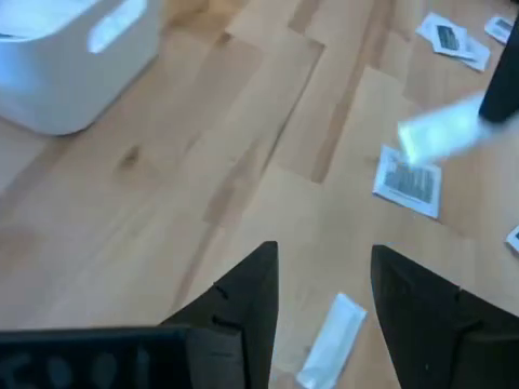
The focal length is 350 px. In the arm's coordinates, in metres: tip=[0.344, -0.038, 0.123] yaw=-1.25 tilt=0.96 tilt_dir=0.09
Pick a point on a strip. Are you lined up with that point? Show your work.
Strip: at (332, 337)
Where the gripper would land if lowered straight down: (254, 333)
Gap right in the picture: about 0.047 m
Gap up in the picture: about 0.000 m
Picture right, in the arm's axes = (cos(yaw), sin(yaw)) = (cos(-1.25), sin(-1.25)) = (0.315, -0.949)
Picture up, in the arm's axes = (-sin(yaw), cos(yaw)) = (0.949, 0.315)
Move = gap right * picture right + gap up * picture up = 0.047 * (0.315, -0.949) + 0.000 * (0.949, 0.315) = (0.015, -0.045) m
Target = tip + move = (0.344, -0.038) + (0.015, -0.045) = (0.359, -0.083) m
Distance to move = sqrt(0.015^2 + (-0.045)^2) = 0.047 m
Lined up (within 0.02 m)? 0.047 >= 0.02, so no
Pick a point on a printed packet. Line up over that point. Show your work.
Printed packet: at (410, 183)
Where the gripper would land if lowered straight down: (254, 333)
Gap right in the picture: about 0.118 m
Gap up in the picture: about 0.121 m
Picture right, in the arm's axes = (cos(yaw), sin(yaw)) = (cos(-1.25), sin(-1.25)) = (0.315, -0.949)
Picture up, in the arm's axes = (-sin(yaw), cos(yaw)) = (0.949, 0.315)
Move = gap right * picture right + gap up * picture up = 0.118 * (0.315, -0.949) + 0.121 * (0.949, 0.315) = (0.152, -0.074) m
Target = tip + move = (0.344, -0.038) + (0.152, -0.074) = (0.496, -0.112) m
Distance to move = sqrt(0.152^2 + (-0.074)^2) = 0.169 m
Lined up already (within 0.02 m)? 0.169 >= 0.02, so no
